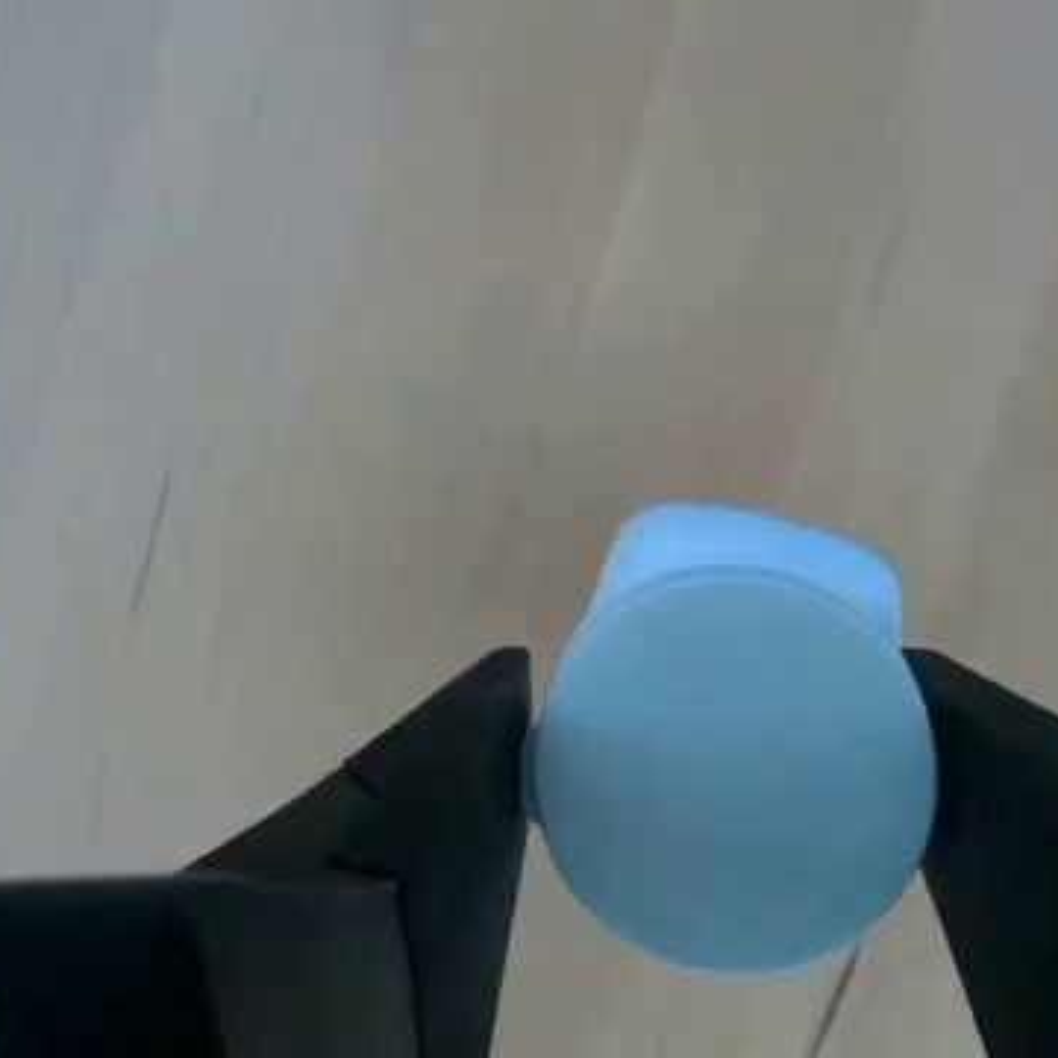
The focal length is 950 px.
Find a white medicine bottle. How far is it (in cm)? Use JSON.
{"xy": [730, 771], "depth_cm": 9.3}
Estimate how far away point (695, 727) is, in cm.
9.3
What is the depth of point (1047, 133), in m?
0.204
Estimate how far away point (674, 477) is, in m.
0.198
